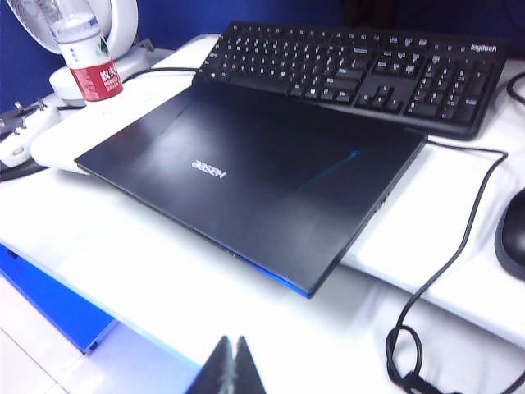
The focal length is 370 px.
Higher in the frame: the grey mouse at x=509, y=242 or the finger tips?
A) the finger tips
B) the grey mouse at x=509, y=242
B
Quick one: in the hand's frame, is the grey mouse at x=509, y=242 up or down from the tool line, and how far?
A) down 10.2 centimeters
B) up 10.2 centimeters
A
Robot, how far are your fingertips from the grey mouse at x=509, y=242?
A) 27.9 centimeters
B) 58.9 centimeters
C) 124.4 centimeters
A
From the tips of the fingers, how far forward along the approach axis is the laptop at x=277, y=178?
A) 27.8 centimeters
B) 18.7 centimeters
A
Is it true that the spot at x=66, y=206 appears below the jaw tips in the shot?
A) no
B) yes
A
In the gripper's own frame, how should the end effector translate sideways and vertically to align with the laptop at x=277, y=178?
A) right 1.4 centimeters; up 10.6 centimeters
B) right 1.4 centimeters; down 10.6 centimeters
B
